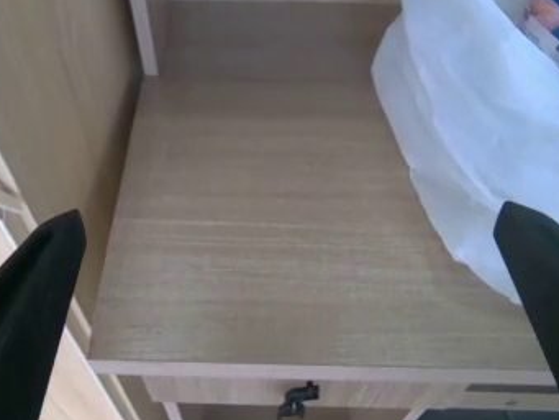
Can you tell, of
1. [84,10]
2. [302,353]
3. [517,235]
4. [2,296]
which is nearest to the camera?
[2,296]

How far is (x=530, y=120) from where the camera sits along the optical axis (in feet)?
1.381

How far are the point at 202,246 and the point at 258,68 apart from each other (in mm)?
236

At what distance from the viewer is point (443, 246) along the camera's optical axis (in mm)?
470

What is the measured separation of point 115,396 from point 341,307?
0.361 metres

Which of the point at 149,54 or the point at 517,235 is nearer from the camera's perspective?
the point at 517,235

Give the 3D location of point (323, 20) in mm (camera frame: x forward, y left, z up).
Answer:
(659, -49, 218)

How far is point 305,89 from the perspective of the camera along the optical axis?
58.1 cm

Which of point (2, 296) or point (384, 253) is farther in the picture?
point (384, 253)

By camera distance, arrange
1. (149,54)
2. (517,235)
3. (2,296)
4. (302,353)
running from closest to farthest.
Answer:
(2,296) → (517,235) → (302,353) → (149,54)

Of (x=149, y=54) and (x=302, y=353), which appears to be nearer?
(x=302, y=353)

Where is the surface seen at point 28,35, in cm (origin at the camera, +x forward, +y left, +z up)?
(35.2, 16.4, 11.4)

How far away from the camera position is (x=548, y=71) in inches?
16.43

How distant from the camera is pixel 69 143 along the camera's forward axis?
436mm

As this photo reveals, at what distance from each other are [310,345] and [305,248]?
3.38 inches

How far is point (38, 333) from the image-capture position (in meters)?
0.099

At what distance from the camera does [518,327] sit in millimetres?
431

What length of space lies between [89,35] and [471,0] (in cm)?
30.2

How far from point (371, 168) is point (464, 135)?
0.103 meters

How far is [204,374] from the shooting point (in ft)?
1.326

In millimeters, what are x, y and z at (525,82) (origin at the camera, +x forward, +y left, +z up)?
(420, -177, 91)

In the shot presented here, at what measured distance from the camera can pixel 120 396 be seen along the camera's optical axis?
0.647 metres

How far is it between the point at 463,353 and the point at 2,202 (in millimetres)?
343
